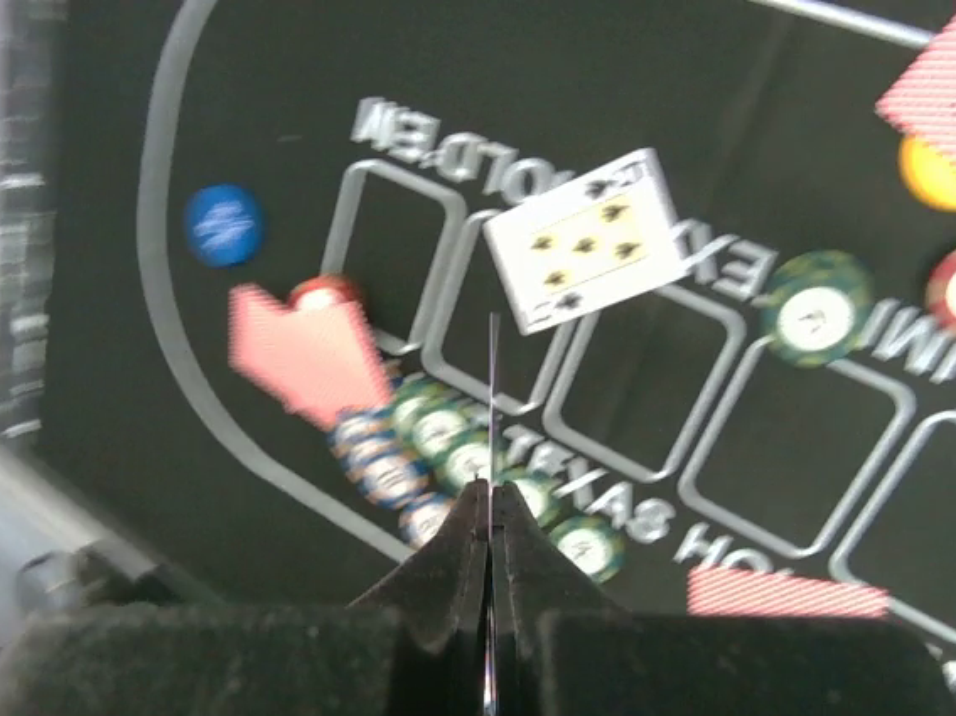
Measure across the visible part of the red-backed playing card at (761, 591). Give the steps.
Real size ≈ 9.2 cm
Edges: (688, 591), (885, 593)
Size in the image = sqrt((885 - 688)^2 + (593 - 591)^2) = 197 px
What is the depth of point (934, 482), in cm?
29.0
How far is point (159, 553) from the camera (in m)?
0.53
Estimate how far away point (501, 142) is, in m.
0.34
